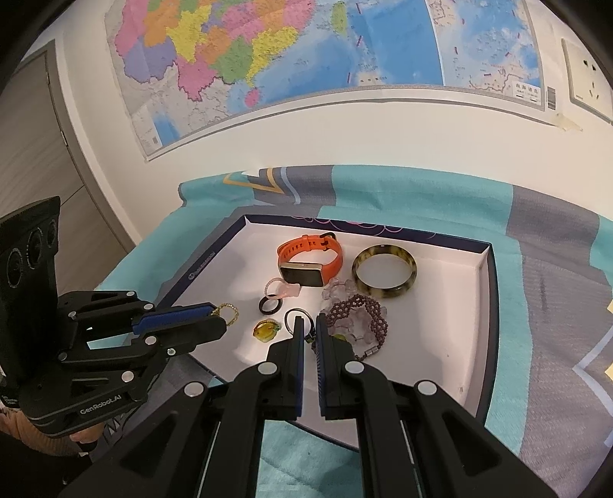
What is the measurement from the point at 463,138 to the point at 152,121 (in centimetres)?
67.2

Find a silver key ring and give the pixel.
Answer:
(295, 318)

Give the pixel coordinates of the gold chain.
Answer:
(228, 312)

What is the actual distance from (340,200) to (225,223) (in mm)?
187

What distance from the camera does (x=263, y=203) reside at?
1.367ft

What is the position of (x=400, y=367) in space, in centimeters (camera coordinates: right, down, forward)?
(6.7, 7.4, 14.8)

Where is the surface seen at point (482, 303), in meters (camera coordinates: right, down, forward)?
(0.147, 0.032, 0.155)

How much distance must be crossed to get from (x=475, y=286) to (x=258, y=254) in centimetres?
24.1

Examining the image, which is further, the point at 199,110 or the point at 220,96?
the point at 199,110

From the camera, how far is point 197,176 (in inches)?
19.66

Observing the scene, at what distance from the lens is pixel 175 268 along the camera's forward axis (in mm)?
315

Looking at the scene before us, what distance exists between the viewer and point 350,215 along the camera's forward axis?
0.31m

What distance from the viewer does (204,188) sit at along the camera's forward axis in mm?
476

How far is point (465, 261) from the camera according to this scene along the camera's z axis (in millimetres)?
188

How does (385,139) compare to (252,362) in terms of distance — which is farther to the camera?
(385,139)

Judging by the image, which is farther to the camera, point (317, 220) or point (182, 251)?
point (182, 251)

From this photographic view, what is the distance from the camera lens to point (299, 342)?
0.315ft

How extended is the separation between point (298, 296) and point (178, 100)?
1.574 feet

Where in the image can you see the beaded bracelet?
(358, 316)

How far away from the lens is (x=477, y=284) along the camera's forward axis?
0.17m

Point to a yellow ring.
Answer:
(266, 330)
